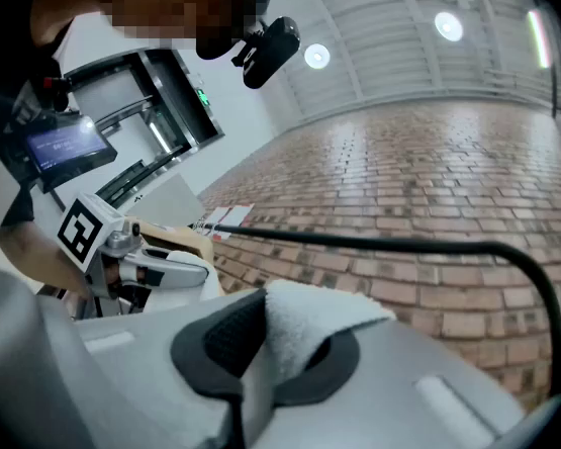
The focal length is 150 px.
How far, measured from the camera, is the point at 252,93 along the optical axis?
96.62 inches

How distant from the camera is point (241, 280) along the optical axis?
1.669ft

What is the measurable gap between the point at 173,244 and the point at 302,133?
2.319 m

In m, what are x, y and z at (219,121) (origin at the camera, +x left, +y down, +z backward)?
(0.941, -1.611, -1.991)

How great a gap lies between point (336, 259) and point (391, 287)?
0.564ft

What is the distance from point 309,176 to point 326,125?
5.361ft

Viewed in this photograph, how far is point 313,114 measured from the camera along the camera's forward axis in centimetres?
294.8

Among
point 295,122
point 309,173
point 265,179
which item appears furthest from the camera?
point 295,122

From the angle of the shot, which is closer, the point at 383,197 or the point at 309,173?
the point at 383,197

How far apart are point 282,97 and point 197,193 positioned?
112.60 inches

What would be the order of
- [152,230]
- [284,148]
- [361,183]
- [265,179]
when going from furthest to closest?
1. [284,148]
2. [265,179]
3. [361,183]
4. [152,230]

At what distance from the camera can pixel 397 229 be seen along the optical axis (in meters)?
0.428

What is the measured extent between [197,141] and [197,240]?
2086mm

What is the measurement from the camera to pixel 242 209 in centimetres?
92.6

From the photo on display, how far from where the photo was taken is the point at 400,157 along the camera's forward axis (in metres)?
0.699

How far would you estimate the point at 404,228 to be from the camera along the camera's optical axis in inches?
16.43

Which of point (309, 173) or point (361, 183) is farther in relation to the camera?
point (309, 173)

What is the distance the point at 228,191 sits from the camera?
131.9 cm

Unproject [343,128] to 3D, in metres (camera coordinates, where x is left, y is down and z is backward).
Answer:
(-0.744, -1.097, -1.526)

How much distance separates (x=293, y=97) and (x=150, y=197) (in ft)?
11.657

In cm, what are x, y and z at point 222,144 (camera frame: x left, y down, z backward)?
(87.7, -123.1, -206.0)

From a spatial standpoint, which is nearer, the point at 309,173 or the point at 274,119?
the point at 309,173

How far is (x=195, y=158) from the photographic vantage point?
1.762 metres
